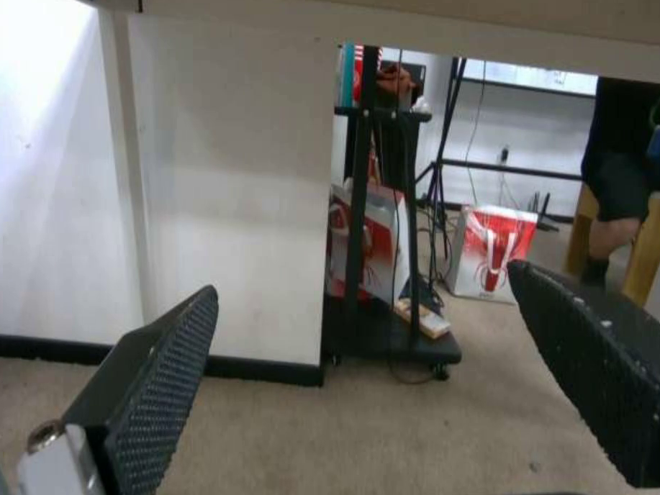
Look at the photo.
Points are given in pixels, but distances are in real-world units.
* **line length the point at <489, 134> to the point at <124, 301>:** 278.5 cm
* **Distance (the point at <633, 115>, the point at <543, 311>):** 208.0 cm
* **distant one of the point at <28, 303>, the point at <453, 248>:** the point at <453, 248>
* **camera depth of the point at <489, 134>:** 284.7 cm
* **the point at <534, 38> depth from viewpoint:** 64.0 cm
